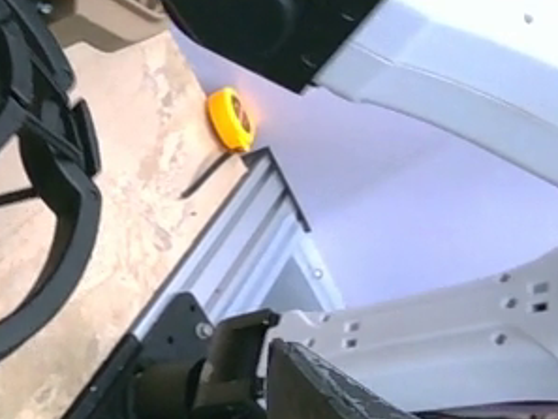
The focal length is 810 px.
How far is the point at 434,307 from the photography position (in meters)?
0.453

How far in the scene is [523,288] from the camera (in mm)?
419

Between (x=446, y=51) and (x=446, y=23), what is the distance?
11 mm

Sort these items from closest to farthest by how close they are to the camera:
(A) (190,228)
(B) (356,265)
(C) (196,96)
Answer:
(A) (190,228) < (C) (196,96) < (B) (356,265)

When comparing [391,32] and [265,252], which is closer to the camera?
[391,32]

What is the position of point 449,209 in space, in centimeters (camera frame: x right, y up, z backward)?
(14.9, 0.0, -78.3)

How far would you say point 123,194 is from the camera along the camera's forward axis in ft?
2.120

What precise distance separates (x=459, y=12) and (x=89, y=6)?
21.2 cm

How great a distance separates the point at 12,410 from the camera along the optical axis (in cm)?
51.2

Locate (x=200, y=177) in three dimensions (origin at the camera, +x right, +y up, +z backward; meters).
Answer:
(-0.073, 0.029, -0.734)

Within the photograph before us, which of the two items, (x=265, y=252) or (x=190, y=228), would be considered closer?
(x=190, y=228)

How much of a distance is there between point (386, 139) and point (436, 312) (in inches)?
13.37

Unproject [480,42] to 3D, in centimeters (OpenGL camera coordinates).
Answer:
(5.7, 4.9, -25.5)

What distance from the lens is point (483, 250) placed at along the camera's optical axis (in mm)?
792

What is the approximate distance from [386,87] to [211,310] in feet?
1.507

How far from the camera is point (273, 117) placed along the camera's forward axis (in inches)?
31.62

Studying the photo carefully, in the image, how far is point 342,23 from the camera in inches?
9.78

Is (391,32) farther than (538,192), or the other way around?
(538,192)

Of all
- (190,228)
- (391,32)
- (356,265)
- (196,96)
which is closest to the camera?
(391,32)

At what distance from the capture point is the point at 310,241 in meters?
0.851

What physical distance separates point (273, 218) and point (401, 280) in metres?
0.144

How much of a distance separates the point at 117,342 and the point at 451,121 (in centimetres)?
39.2

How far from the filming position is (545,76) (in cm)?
26.4
